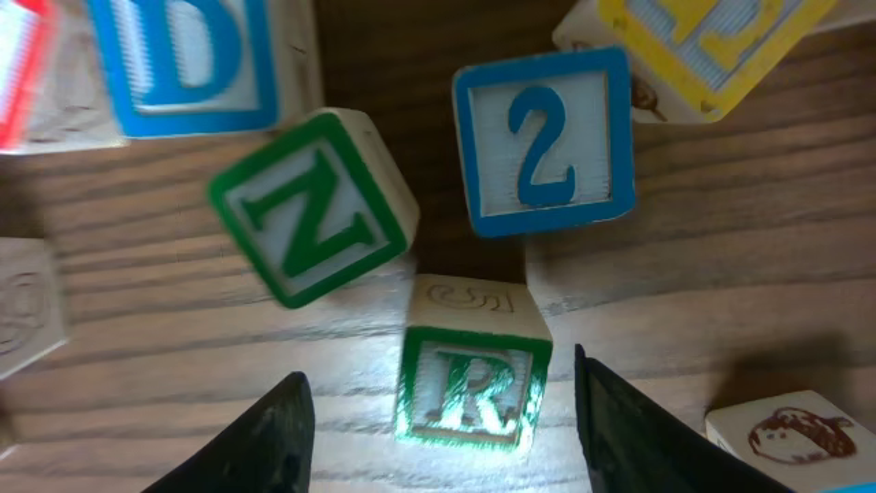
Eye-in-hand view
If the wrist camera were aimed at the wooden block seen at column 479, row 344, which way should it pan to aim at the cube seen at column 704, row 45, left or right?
Right
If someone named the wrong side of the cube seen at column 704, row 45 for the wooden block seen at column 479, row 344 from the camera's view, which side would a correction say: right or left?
Left
